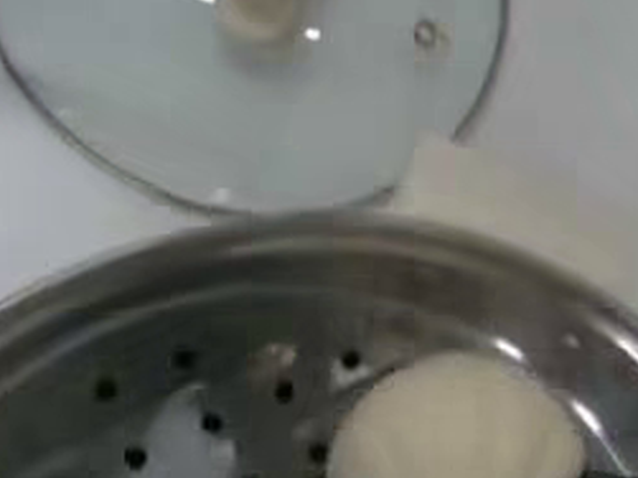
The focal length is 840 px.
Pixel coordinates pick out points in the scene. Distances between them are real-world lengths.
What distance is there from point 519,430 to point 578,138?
11.87 inches

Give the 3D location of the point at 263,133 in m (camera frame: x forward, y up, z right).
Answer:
(0.447, 0.054, -0.027)

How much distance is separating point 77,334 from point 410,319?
0.332ft

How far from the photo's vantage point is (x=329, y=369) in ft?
0.906

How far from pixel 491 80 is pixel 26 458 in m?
0.335

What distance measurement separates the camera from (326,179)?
1.469 ft

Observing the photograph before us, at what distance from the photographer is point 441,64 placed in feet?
1.566

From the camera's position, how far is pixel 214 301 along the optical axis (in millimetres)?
267

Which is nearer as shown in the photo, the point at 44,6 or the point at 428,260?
the point at 428,260

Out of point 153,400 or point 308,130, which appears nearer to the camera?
point 153,400

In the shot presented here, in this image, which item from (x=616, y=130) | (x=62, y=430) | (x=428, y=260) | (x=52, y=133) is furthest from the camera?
(x=616, y=130)

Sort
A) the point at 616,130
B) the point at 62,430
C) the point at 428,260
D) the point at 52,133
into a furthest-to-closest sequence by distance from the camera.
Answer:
1. the point at 616,130
2. the point at 52,133
3. the point at 62,430
4. the point at 428,260

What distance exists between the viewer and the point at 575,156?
0.483m

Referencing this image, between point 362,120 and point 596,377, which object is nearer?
point 596,377

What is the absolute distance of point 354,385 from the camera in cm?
27.6

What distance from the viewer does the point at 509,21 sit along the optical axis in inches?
19.45

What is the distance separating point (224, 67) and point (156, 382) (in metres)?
0.230

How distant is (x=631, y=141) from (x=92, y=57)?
1.003ft

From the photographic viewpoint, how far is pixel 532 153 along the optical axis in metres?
0.477

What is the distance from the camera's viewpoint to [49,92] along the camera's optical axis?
1.412 ft

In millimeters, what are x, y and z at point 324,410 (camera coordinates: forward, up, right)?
(272, -56, 2)

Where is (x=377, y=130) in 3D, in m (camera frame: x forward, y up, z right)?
(0.460, 0.058, 0.033)

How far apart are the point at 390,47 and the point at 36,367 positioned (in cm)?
29.3
